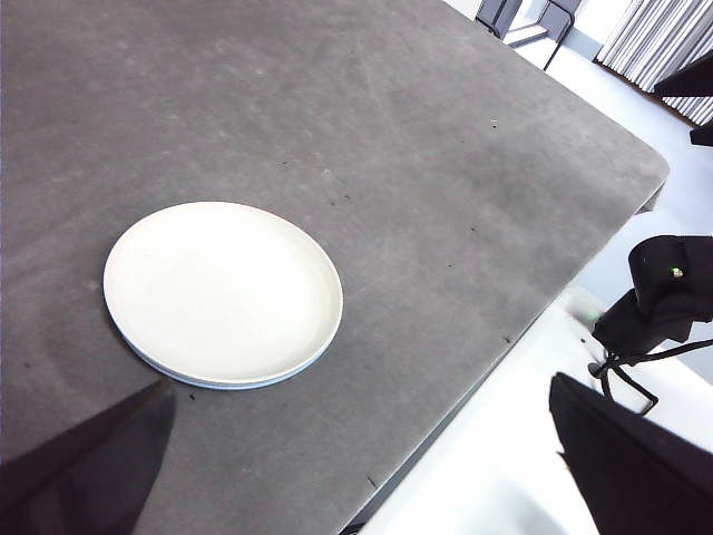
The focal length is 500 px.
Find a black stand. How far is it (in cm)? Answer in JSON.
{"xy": [657, 294], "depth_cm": 49.1}
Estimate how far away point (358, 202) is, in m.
0.611
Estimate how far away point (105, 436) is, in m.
0.094
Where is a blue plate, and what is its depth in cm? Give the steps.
Pixel: (240, 383)
Opposite edges: (104, 295), (342, 295)
Span in the image = 342 − 104 = 238 px
Real span ≈ 21.0 cm
Distance from the camera = focal length × real span / span in the image = 500 × 21.0 / 238 = 44.1 cm
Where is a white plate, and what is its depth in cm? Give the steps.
Pixel: (222, 292)
Opposite edges: (104, 295), (342, 295)
Span in the image = 342 − 104 = 238 px
Real span ≈ 21.0 cm
Distance from the camera = focal length × real span / span in the image = 500 × 21.0 / 238 = 44.1 cm
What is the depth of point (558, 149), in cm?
83.3
